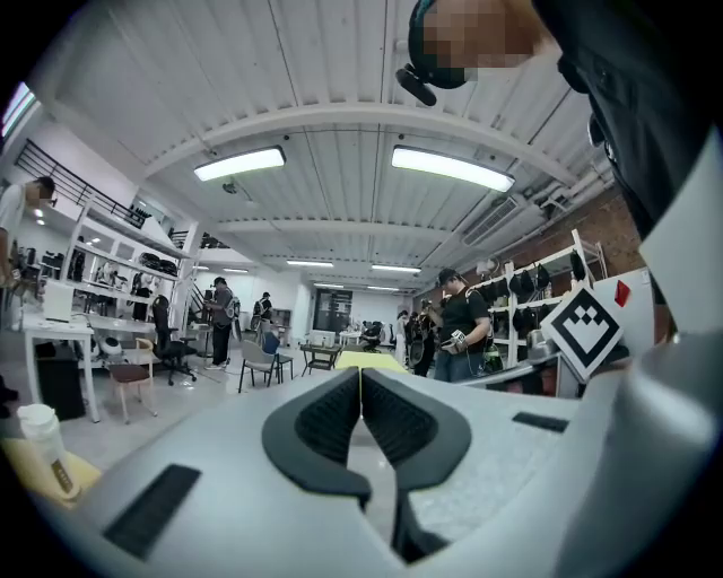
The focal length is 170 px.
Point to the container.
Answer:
(44, 446)

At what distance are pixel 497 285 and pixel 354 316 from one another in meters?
3.81

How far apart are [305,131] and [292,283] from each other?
4.01m

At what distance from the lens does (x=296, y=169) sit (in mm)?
1856

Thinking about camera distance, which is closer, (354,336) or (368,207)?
(368,207)

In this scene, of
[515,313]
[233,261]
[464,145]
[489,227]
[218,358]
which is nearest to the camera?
[464,145]

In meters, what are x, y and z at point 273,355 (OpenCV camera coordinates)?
(-1.123, 0.918, 1.986)

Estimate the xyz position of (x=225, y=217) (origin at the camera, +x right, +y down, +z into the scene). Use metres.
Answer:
(-2.786, -1.403, 2.836)

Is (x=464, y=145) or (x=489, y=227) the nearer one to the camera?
(x=464, y=145)

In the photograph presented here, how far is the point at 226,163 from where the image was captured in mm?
1237

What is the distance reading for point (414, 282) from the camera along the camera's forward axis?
4907 mm

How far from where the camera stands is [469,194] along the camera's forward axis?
6.478 feet

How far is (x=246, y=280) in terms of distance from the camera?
4712 mm

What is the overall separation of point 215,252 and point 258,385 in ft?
14.64

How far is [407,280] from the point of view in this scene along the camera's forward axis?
4.70 meters

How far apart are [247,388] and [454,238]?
4343 mm

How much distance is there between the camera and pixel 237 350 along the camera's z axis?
3.73 metres

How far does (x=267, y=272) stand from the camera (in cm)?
476.4
